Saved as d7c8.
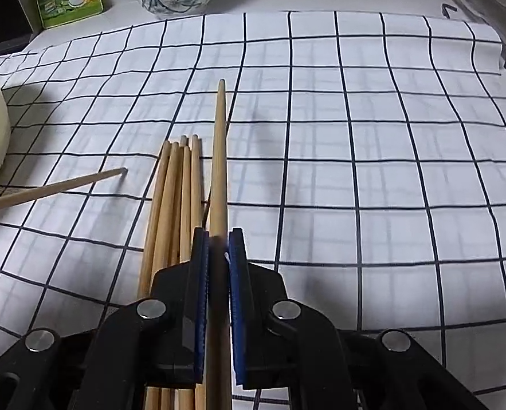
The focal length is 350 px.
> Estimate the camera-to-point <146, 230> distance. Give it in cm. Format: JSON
{"result_cm": 21.8}
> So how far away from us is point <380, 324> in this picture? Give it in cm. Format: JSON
{"result_cm": 16.9}
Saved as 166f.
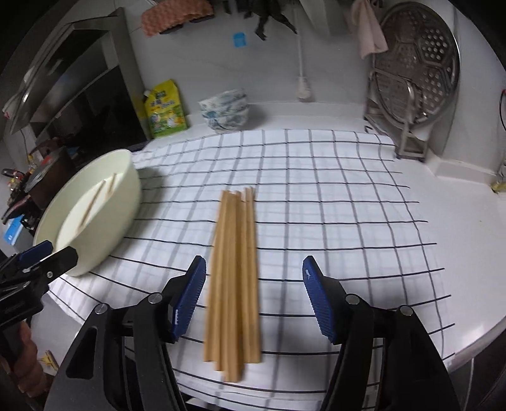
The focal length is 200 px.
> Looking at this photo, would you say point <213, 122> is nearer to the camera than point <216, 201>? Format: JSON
{"result": false}
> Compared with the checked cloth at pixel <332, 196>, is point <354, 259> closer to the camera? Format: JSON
{"result": true}
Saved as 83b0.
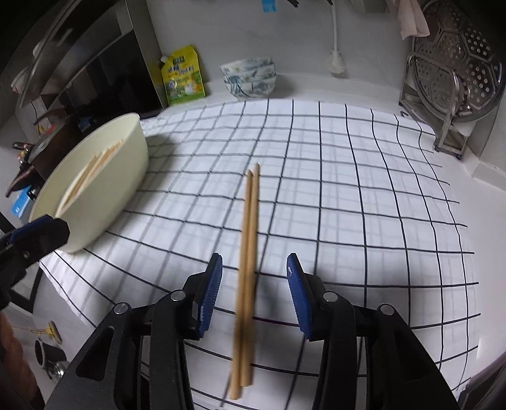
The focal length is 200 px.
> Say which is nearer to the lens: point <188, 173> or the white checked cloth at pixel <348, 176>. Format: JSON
{"result": "white checked cloth at pixel <348, 176>"}
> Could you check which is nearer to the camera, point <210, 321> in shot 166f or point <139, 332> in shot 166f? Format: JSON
{"result": "point <139, 332> in shot 166f"}
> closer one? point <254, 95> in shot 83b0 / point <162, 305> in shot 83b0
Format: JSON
{"result": "point <162, 305> in shot 83b0"}
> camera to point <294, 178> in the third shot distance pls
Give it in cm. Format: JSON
{"result_cm": 22.1}
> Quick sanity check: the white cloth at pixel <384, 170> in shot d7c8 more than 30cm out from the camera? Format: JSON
{"result": false}
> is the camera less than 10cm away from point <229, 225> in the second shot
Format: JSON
{"result": false}
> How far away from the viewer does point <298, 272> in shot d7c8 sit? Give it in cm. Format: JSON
{"result_cm": 19.3}
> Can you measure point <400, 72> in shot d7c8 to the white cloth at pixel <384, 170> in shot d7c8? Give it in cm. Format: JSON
{"result_cm": 12.4}
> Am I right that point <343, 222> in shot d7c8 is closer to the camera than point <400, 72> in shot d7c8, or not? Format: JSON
{"result": true}
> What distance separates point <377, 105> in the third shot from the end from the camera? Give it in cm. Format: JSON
{"result_cm": 26.5}
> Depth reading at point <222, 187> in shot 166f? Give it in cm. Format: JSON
{"result_cm": 31.3}
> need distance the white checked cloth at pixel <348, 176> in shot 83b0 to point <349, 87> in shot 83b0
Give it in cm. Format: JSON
{"result_cm": 33.9}
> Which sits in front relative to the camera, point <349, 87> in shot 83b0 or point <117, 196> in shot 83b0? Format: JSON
{"result": "point <117, 196> in shot 83b0"}
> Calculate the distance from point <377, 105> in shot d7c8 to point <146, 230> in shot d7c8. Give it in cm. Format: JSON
{"result_cm": 20.0}
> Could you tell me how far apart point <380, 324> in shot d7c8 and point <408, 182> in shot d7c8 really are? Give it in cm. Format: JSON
{"result_cm": 9.8}
